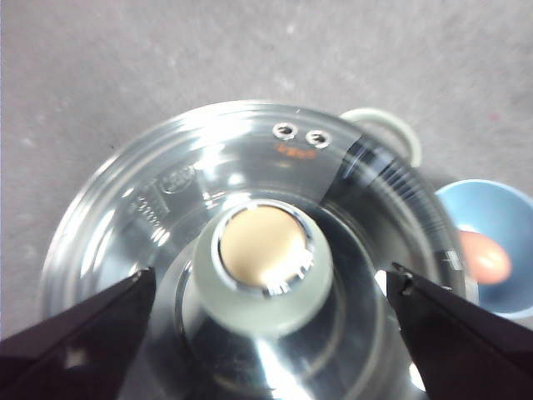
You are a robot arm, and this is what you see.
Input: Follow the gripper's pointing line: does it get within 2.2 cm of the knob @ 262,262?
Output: Yep
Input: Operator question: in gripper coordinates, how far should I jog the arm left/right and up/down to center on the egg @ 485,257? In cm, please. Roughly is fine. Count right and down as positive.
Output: (18, 9)
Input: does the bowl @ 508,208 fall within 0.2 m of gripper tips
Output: Nope
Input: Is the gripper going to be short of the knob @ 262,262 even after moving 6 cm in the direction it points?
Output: Nope
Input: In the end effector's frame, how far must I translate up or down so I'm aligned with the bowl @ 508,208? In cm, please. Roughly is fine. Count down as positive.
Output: 5
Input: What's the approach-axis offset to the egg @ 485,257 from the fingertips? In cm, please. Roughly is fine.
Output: 17
